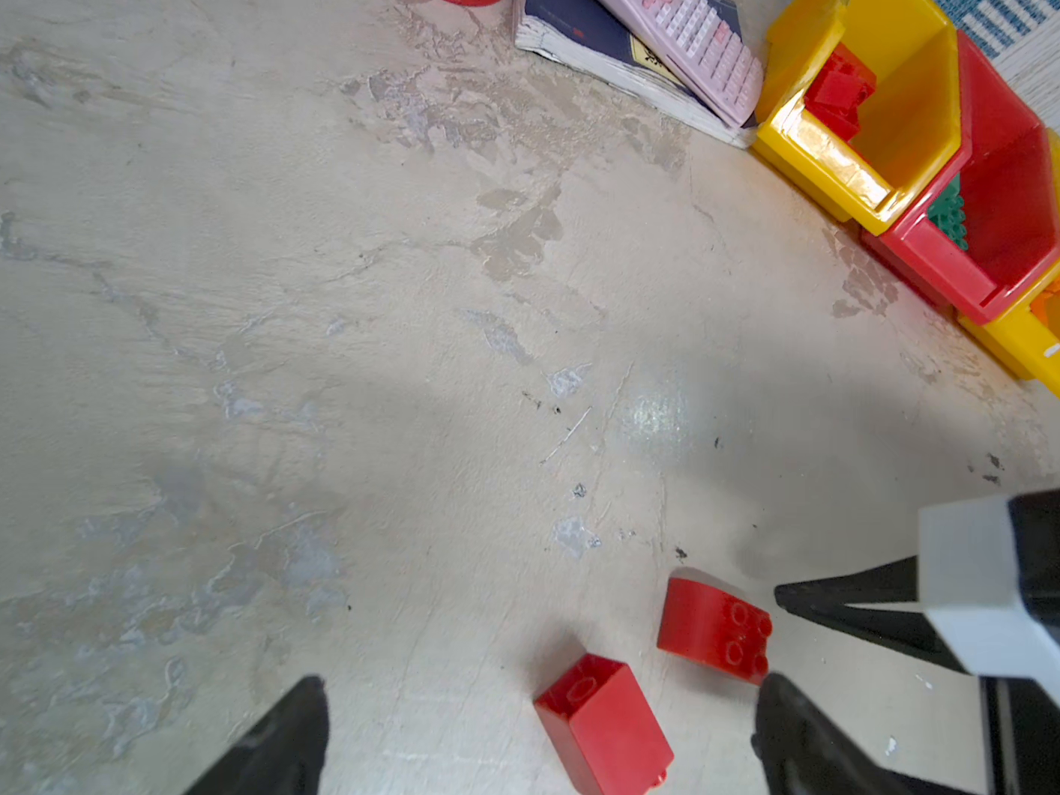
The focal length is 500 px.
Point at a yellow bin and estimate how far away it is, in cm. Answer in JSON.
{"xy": [866, 175], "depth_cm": 34.7}
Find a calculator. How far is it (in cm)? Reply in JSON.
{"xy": [661, 7], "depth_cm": 32.4}
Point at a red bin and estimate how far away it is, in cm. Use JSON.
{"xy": [1001, 166], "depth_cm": 43.4}
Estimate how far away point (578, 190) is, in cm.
29.0
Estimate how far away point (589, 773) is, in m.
0.184
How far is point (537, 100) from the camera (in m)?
0.295
